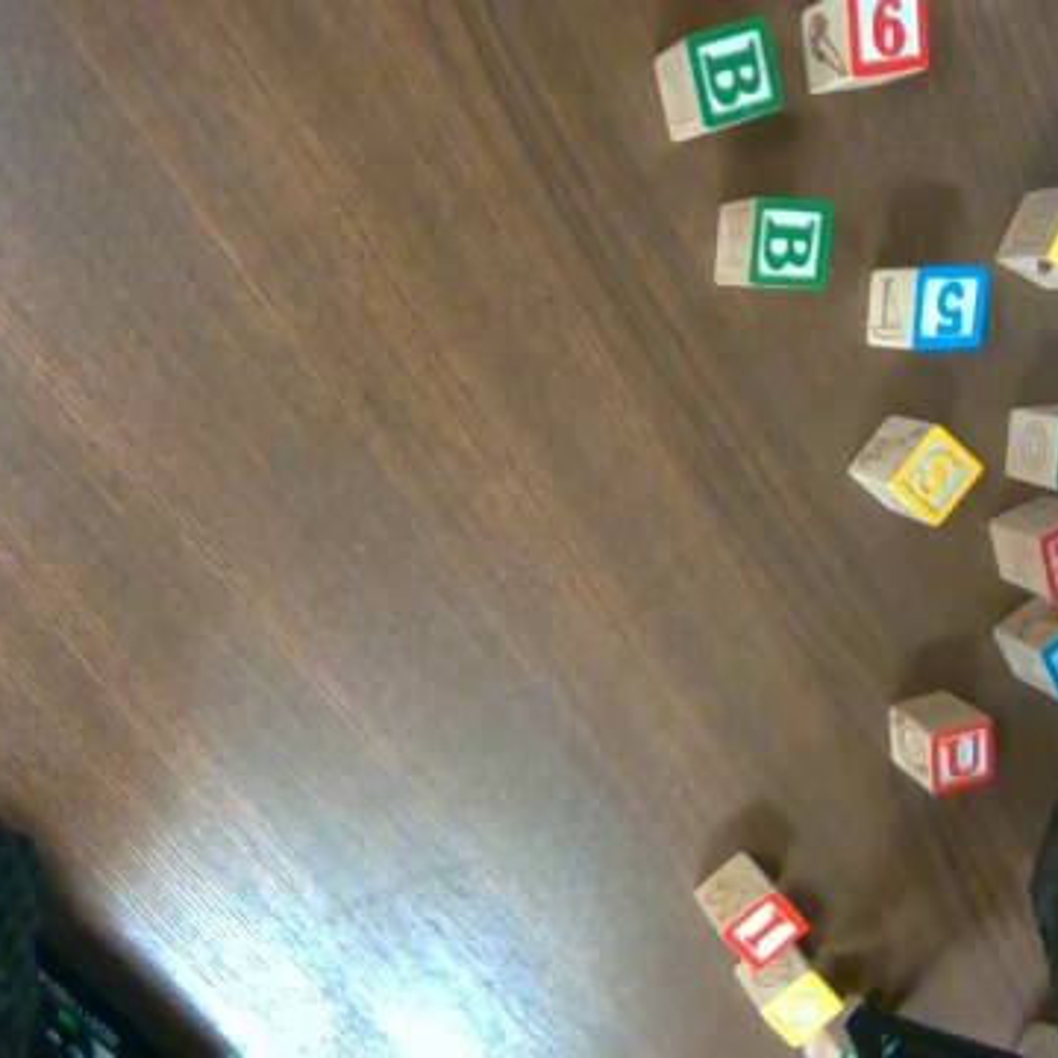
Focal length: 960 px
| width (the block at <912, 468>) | 4.0 cm |
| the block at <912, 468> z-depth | 37.1 cm |
